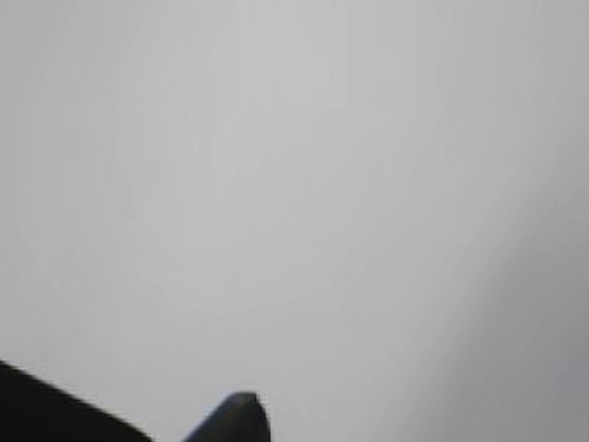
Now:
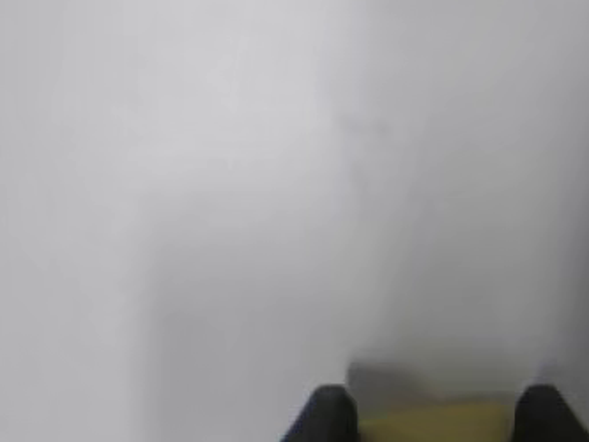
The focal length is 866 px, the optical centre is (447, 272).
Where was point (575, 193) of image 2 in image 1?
out of view
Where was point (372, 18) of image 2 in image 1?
out of view
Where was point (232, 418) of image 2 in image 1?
out of view
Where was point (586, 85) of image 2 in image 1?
out of view
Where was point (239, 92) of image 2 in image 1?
out of view
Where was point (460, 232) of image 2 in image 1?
out of view
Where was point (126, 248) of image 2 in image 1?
out of view
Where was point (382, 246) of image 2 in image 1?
out of view
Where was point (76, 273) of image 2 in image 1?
out of view
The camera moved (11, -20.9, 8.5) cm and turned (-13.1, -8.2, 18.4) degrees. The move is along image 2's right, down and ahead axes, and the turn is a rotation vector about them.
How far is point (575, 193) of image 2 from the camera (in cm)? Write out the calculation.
Same point in image 1: out of view, so can't triangulate
Estimated depth ≈ 11.1 cm
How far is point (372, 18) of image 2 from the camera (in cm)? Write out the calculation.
Same point in image 1: out of view, so can't triangulate
Estimated depth ≈ 10.3 cm
